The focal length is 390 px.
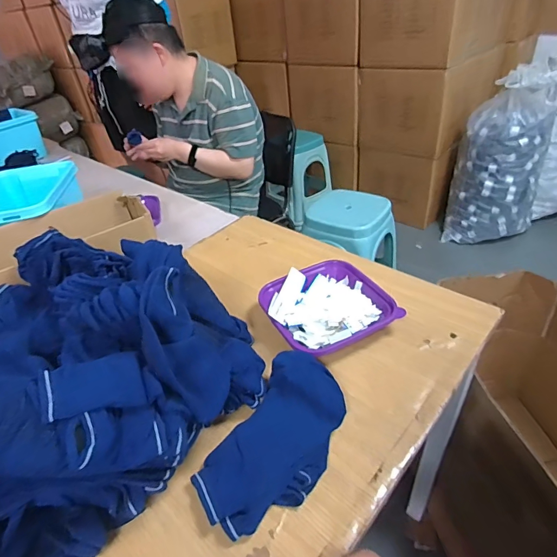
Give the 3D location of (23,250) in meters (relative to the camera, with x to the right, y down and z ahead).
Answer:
(-0.374, -0.041, 0.565)

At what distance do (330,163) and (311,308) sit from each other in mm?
1913

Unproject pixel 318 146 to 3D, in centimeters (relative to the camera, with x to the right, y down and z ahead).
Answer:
(22.4, -74.5, 217.2)

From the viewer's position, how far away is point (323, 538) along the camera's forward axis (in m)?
0.39

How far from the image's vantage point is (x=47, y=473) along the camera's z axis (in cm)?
35.8

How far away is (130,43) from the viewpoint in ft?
3.75

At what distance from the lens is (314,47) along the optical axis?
2.04 m

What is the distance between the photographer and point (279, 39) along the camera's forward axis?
7.056ft

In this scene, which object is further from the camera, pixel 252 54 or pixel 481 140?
pixel 252 54

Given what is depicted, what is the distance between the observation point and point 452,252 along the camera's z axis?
2.11 m

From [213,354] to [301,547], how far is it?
0.22 meters

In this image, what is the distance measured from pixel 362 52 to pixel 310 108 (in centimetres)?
45.1

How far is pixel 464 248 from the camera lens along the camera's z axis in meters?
2.11

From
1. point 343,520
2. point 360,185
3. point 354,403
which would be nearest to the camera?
point 343,520

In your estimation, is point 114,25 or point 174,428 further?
point 114,25

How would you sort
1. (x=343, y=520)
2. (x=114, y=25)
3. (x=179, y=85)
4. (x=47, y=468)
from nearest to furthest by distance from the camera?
(x=47, y=468) < (x=343, y=520) < (x=114, y=25) < (x=179, y=85)

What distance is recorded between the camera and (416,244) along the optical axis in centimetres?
208.1

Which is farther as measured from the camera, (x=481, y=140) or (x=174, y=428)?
(x=481, y=140)

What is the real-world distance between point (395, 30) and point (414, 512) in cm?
186.8

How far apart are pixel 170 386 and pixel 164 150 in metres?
1.05

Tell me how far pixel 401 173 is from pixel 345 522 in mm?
1976

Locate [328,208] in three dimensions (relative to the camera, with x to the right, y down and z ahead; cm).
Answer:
(20.1, -27.9, 154.8)

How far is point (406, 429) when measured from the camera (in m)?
0.48
